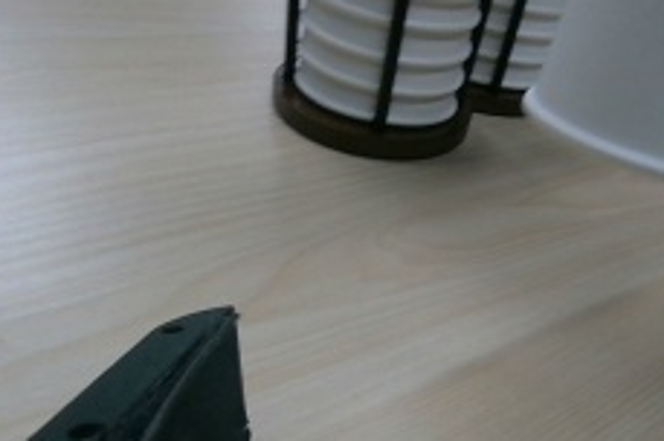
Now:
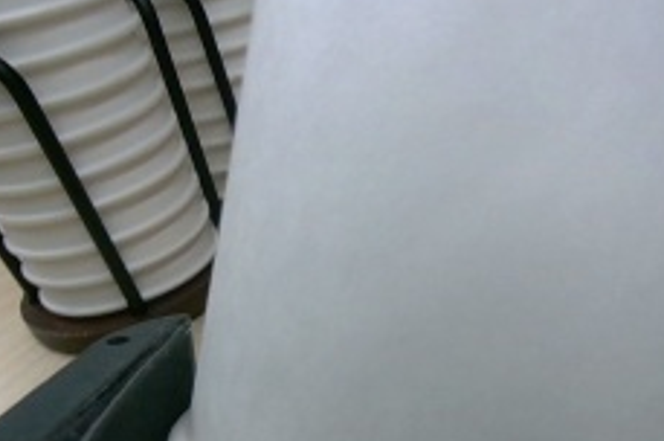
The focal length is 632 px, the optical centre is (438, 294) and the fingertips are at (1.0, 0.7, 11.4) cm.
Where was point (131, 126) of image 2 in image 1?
out of view
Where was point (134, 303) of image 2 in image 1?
[378, 121]
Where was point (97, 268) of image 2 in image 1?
[371, 76]
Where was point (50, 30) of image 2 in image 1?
out of view
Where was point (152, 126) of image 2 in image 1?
out of view
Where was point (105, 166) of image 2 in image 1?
out of view
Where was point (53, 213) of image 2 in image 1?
[369, 12]
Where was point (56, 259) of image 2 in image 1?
[343, 51]
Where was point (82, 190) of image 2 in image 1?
[406, 5]
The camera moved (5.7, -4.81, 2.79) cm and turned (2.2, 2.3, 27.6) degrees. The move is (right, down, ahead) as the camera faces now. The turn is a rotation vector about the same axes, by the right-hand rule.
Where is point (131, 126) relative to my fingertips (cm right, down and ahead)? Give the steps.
Same point in image 1: out of view, so can't triangulate
Estimated depth ≈ 23.9 cm
Right of the camera = (x − centre x) × depth / focal length = (131 − 438) × 23.9 / 632 = -11.6 cm
Down from the camera = (y − centre y) × depth / focal length = (126 − 294) × 23.9 / 632 = -6.4 cm
Offset = (right, down, depth) − fingertips = (-11.6, -6.4, 23.9) − (1.0, 0.7, 11.4) = (-12.6, -7.1, 12.5) cm
Would closing now pinch that exact spot? no
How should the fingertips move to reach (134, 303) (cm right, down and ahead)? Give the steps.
Same point in image 1: (378, 121)
Lens distortion: small
Corrected for the turn = (378, 121) rotated by (-2.2, -2.3, -27.6) degrees = (286, 198)
Parallax in x = 286 − 134 = 152 px
Pixels from centre = 286 − 438 = -152 px
Depth = (focal length × move right − pixels from centre × move ahead) / parallax = (632 × 5.7 − (-152) × 2.79) / 152 = (3602.4 − (-424.08)) / 152 = 4026.48 / 152 = 26.5 cm
Right of the camera = (x − centre x) × depth / focal length = (134 − 438) × 26.5 / 632 = -12.7 cm
Down from the camera = (y − centre y) × depth / focal length = (303 − 294) × 26.5 / 632 = 0.4 cm
Offset = (right, down, depth) − fingertips = (-12.7, 0.4, 26.5) − (1.0, 0.7, 11.4) = (-13.7, -0.3, 15.1) cm
Would closing now pinch that exact spot? no
